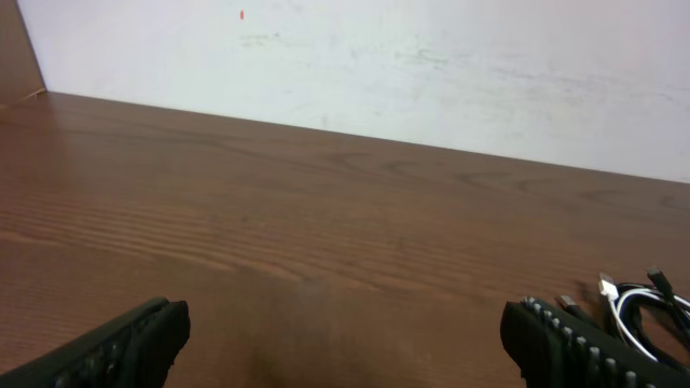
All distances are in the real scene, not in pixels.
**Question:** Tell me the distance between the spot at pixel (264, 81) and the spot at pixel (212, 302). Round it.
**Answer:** 0.40 meters

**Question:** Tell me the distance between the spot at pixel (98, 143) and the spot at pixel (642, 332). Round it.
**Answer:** 0.64 meters

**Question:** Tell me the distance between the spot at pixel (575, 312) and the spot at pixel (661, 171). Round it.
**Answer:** 0.48 meters

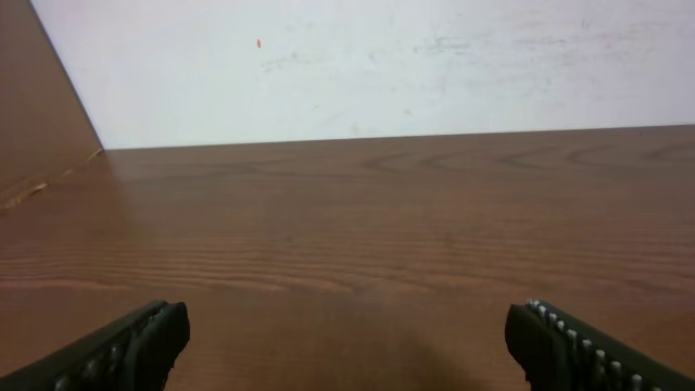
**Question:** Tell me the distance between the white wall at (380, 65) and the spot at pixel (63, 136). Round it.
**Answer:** 0.54 meters

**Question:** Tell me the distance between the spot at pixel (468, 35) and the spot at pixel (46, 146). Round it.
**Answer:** 0.69 meters

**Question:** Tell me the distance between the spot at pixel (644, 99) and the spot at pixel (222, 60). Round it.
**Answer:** 0.67 meters

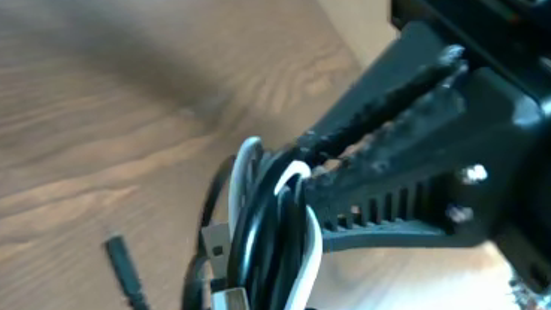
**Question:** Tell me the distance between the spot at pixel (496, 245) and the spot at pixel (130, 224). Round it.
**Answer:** 0.29 meters

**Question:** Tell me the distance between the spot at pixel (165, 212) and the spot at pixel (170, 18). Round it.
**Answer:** 0.25 meters

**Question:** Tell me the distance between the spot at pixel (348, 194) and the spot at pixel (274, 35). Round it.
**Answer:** 0.62 meters

